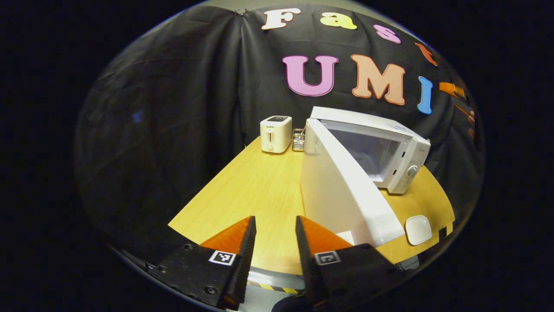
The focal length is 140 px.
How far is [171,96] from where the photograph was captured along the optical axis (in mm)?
378

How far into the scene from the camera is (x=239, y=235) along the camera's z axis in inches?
3.85

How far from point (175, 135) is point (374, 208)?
0.631 metres

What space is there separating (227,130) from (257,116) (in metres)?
0.214

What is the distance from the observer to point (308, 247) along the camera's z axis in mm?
80

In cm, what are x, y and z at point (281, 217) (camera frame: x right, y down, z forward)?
(1.1, 17.5, 33.0)

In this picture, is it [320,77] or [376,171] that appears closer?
[376,171]

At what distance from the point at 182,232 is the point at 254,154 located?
1.590 feet

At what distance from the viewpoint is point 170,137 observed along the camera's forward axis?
42.7cm

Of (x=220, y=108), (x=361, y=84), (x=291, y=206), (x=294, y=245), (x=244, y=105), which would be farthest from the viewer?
(x=244, y=105)

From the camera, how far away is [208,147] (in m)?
0.636

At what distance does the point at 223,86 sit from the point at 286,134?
480 millimetres

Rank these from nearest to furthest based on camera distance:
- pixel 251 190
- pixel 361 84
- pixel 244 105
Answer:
pixel 251 190 < pixel 361 84 < pixel 244 105

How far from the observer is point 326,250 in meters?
0.074

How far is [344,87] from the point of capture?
0.576 m

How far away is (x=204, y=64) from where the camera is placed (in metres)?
0.458

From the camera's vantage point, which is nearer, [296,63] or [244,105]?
[296,63]

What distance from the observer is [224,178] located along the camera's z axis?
47.9 centimetres

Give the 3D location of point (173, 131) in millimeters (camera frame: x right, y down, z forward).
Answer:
(-418, -125, 433)

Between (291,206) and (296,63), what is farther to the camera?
(296,63)

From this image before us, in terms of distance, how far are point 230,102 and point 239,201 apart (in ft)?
2.136

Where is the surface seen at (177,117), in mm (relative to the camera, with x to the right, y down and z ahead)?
(-408, -191, 435)

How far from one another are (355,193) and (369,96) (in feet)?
2.406
